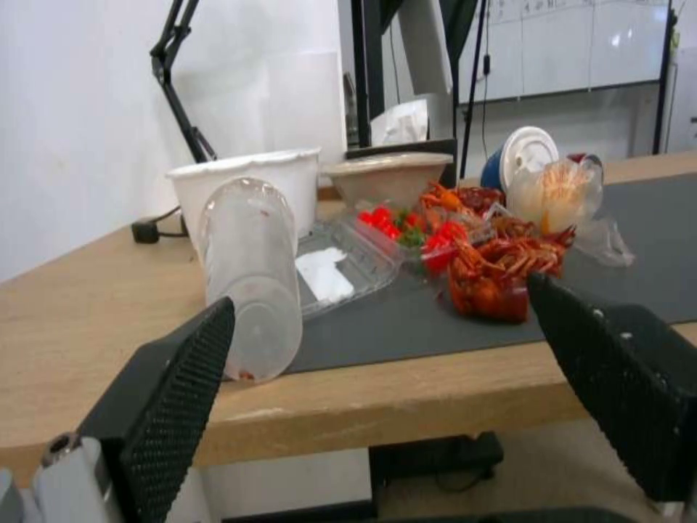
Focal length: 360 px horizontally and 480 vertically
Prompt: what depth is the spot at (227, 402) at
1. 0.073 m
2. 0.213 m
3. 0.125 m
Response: 2. 0.213 m

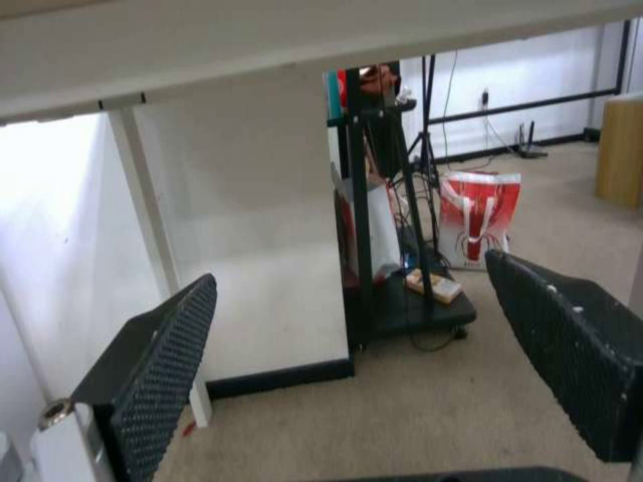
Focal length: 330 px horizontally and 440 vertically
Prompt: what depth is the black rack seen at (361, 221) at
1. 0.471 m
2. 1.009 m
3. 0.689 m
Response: 2. 1.009 m

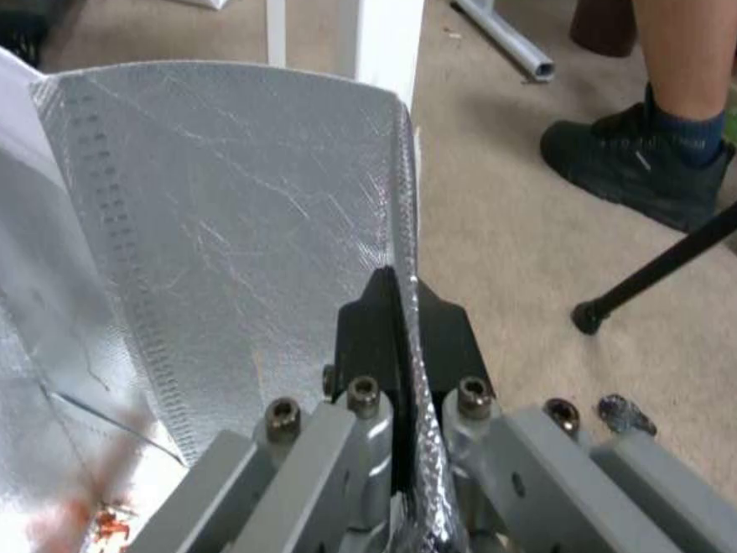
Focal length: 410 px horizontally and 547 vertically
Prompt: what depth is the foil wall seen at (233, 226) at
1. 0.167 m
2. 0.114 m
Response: 1. 0.167 m

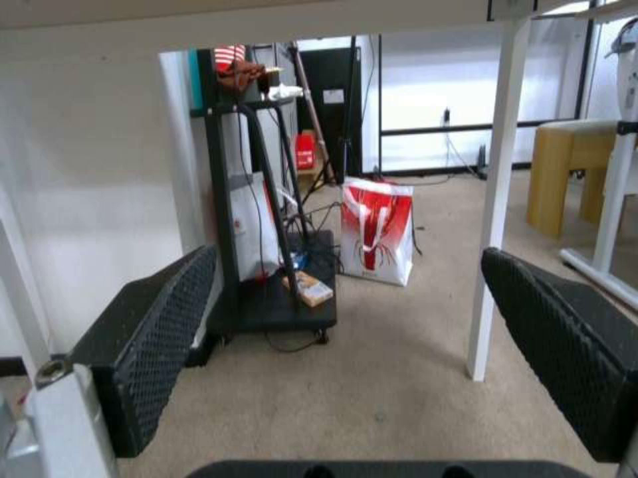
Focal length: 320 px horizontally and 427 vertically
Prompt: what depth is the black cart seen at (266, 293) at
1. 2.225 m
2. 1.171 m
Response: 2. 1.171 m

